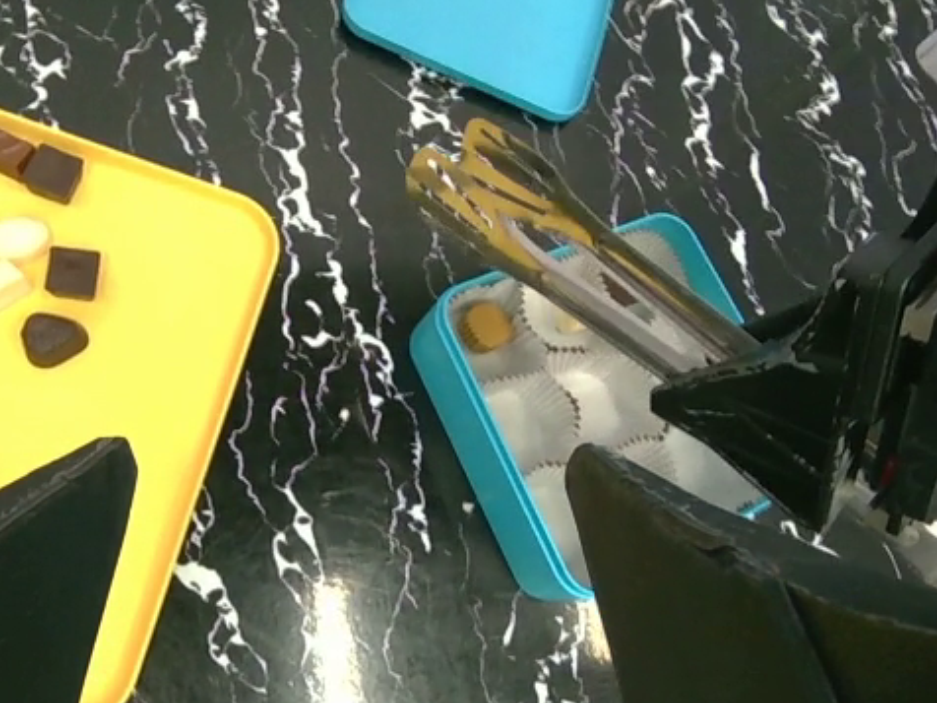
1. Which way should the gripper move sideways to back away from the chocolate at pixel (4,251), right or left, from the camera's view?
right
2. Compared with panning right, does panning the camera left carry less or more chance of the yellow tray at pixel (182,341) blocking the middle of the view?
more
